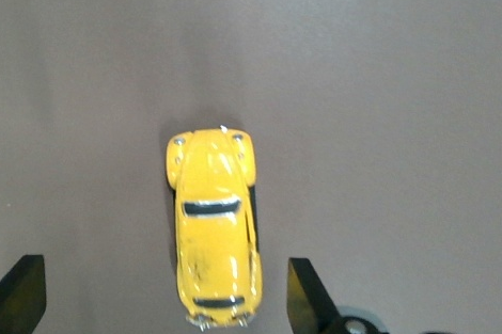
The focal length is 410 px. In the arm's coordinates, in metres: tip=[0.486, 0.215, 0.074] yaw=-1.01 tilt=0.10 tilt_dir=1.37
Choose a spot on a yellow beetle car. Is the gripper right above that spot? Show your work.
Yellow beetle car: at (209, 162)
Going straight down, the gripper lands at: (180, 234)
Gap right in the image ≈ 0.015 m
Gap up in the image ≈ 0.035 m
Image right, in the arm's axes = (cos(yaw), sin(yaw)) = (cos(-1.01), sin(-1.01)) = (0.532, -0.847)
Image up, in the arm's axes = (-sin(yaw), cos(yaw)) = (0.847, 0.532)
Move = gap right * image right + gap up * image up = 0.015 * (0.532, -0.847) + 0.035 * (0.847, 0.532) = (0.038, 0.006) m
Goal = tip + move = (0.486, 0.215) + (0.038, 0.006) = (0.524, 0.221) m
Distance to move = sqrt(0.038^2 + 0.006^2) = 0.038 m
Lined up (within 0.02 m)? 0.038 >= 0.02, so no
